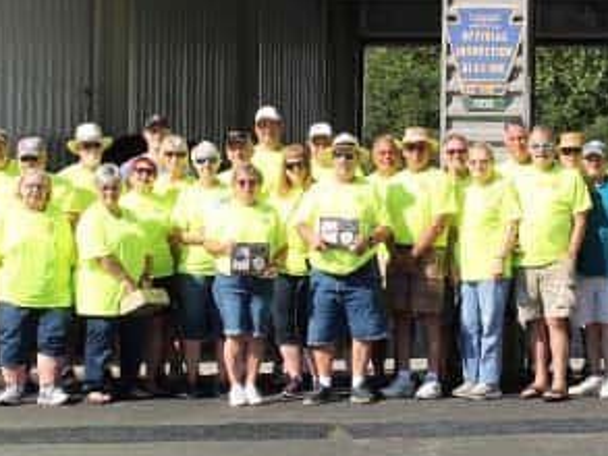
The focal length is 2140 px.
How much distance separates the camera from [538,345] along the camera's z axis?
13.8 meters

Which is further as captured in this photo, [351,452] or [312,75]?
[312,75]

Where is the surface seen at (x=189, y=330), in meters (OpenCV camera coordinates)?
(-0.74, 0.67, 14.14)

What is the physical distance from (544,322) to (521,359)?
99 cm

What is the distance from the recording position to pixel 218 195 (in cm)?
1385

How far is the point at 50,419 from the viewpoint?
12999 millimetres

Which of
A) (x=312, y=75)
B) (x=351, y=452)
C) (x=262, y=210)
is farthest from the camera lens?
(x=312, y=75)

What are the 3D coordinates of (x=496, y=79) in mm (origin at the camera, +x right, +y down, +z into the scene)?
(1365, -1049, 15063)

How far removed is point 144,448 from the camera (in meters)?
11.6

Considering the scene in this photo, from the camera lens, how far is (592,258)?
13.7m

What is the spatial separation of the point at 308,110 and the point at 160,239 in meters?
17.0

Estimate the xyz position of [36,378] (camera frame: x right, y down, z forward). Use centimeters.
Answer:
(-182, 102, 1486)

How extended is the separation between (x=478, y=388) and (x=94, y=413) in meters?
2.44

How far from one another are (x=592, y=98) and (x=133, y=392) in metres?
44.2

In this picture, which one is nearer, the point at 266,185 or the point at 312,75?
the point at 266,185

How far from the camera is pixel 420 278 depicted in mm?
13926

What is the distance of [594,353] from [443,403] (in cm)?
111

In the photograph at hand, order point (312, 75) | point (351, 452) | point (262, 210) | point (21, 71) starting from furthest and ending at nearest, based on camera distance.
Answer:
point (312, 75), point (21, 71), point (262, 210), point (351, 452)

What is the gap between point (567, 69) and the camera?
57279 millimetres

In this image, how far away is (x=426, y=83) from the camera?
2488 inches

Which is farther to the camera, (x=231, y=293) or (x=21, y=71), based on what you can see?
(x=21, y=71)

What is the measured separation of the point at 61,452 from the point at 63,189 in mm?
3012

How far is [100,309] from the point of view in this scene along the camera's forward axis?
13820 mm
